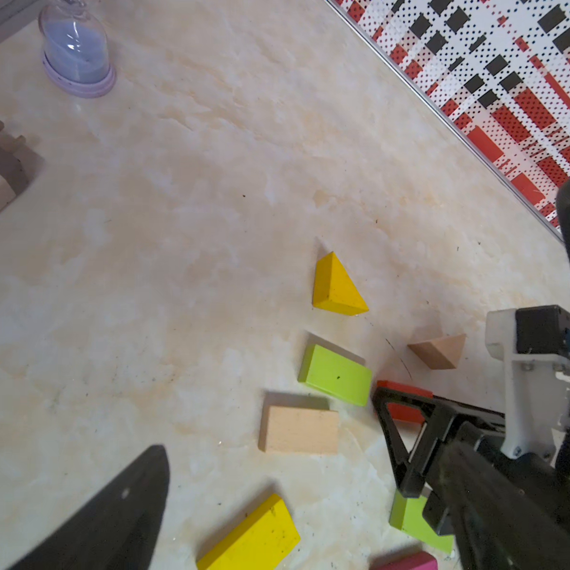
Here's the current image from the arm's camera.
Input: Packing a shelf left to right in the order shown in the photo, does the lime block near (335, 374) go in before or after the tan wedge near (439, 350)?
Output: before
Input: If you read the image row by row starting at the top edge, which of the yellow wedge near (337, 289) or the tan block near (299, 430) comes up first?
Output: the yellow wedge
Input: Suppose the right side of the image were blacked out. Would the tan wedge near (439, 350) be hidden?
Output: yes
